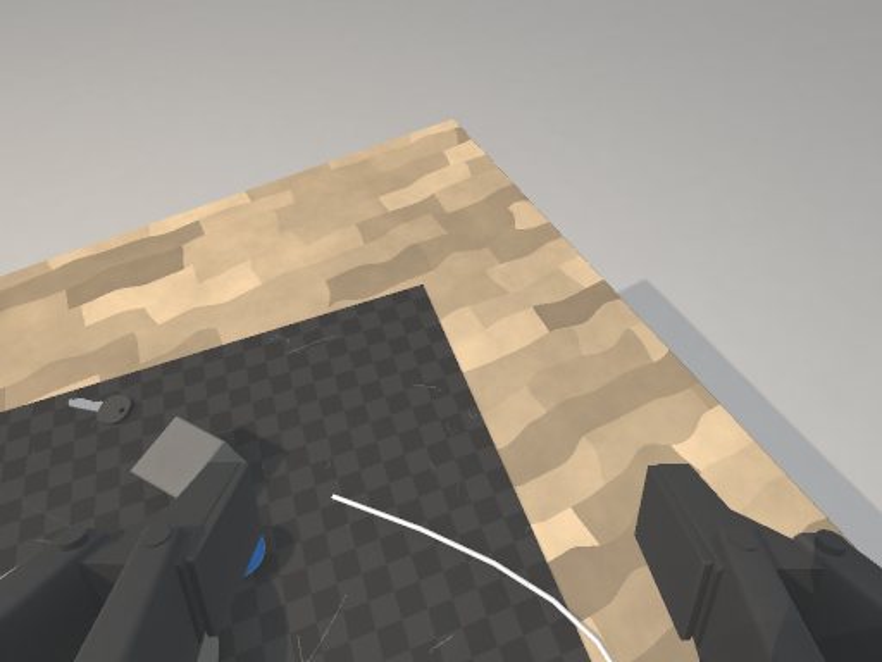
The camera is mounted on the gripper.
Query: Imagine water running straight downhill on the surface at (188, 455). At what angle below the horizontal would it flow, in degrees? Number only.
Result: 0
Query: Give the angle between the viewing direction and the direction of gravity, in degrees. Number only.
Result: 34
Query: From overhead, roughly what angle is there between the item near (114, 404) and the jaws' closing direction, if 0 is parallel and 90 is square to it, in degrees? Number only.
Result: 11
